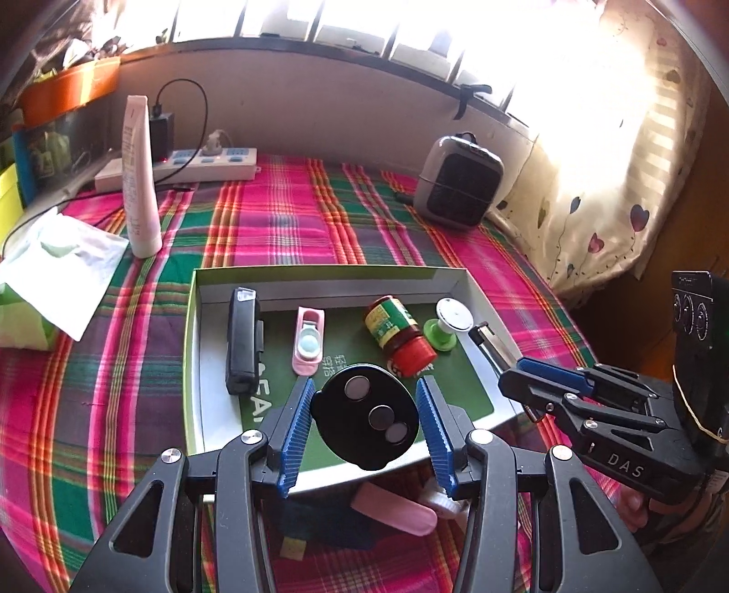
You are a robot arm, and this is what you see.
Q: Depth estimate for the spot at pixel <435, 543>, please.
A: 126 mm.
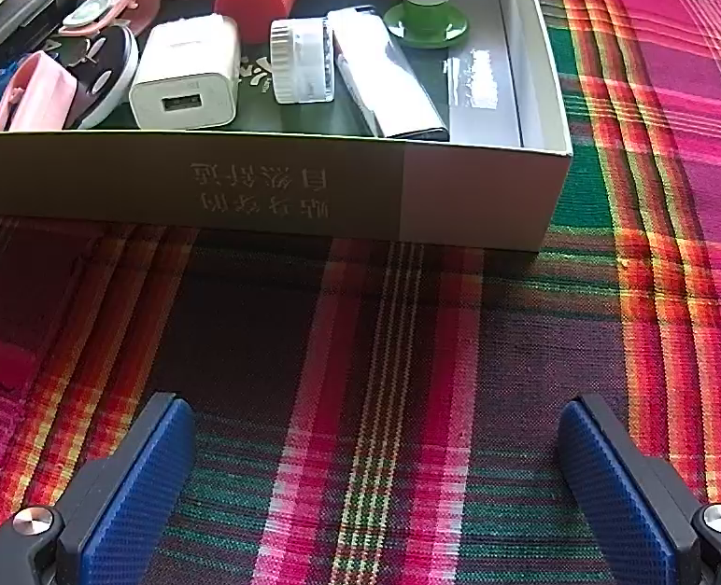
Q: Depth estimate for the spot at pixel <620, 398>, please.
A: 123 mm.
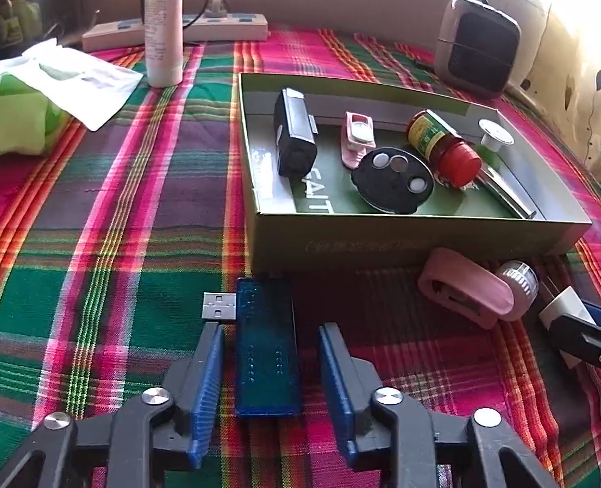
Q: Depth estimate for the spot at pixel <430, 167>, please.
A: 227 mm.
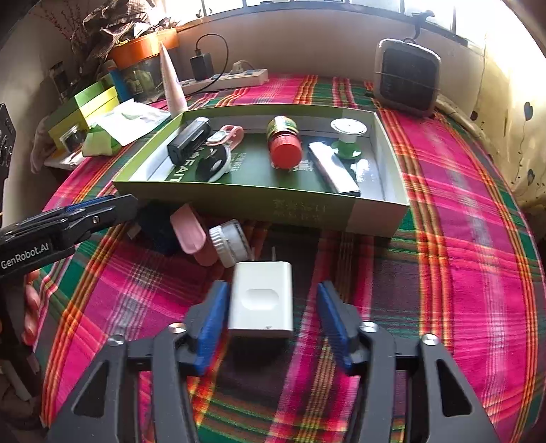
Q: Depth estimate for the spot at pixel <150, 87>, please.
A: 495 mm.
